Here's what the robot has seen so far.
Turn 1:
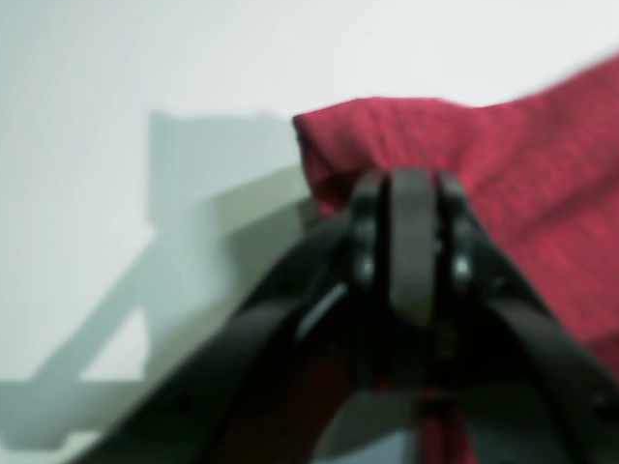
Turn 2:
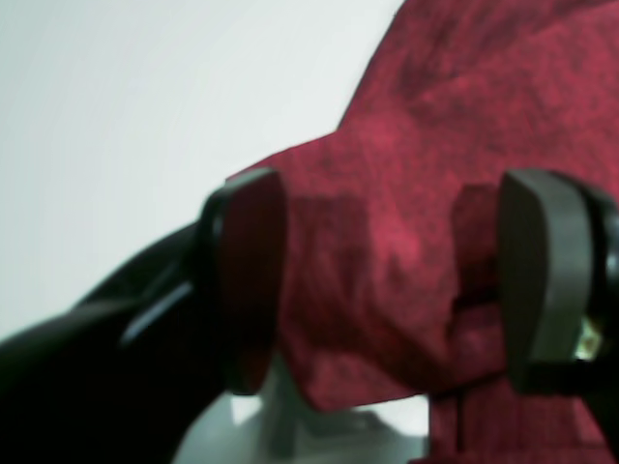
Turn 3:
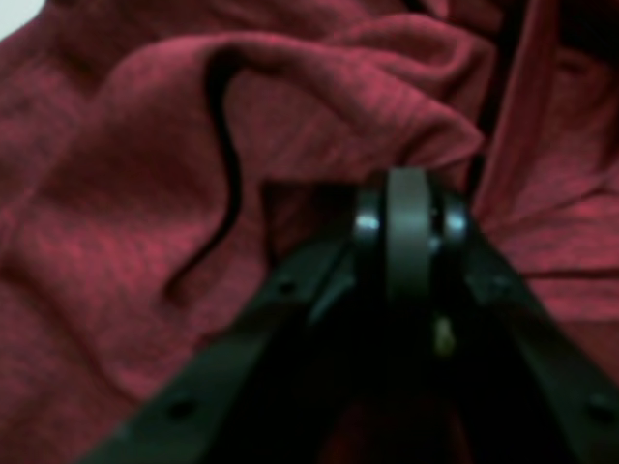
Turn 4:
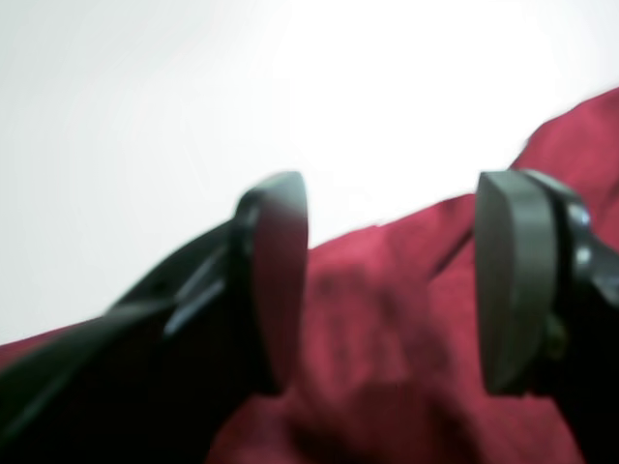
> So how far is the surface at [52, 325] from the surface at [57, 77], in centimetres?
It comes to 8.9 centimetres.
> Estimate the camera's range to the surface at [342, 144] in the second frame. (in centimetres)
13.9 centimetres or so.
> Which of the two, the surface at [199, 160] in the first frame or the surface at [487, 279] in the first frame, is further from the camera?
The surface at [199, 160] in the first frame lies farther out.
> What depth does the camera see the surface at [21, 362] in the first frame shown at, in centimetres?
The surface at [21, 362] in the first frame shown sits about 15.2 centimetres away.
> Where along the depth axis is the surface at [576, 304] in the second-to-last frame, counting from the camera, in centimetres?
Roughly 9.9 centimetres.
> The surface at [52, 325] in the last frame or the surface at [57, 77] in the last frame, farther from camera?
That would be the surface at [57, 77] in the last frame.
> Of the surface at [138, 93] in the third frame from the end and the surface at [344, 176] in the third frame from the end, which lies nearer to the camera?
The surface at [344, 176] in the third frame from the end, it seems.
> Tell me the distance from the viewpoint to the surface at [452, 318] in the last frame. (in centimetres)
It's 16.2 centimetres away.
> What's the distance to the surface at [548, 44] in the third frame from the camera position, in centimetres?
10.8 centimetres from the camera.
